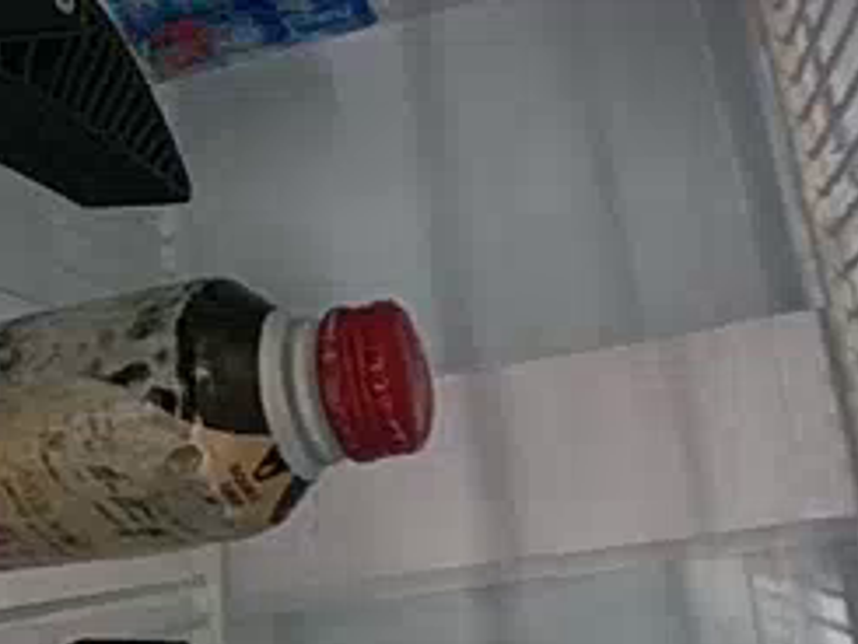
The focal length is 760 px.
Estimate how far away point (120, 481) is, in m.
0.17
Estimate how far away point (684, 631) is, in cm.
31.8
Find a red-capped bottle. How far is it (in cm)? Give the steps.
Position in the image: (64, 428)
Edge pixels: (122, 294), (164, 550)
Size in the image = sqrt((164 - 122)**2 + (550 - 294)**2) = 259 px
True size ~ 6.3 cm
Distance from the camera = focal length * true size / size in the image = 760 * 6.3 / 259 = 18.5 cm
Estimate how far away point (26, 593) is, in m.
0.24
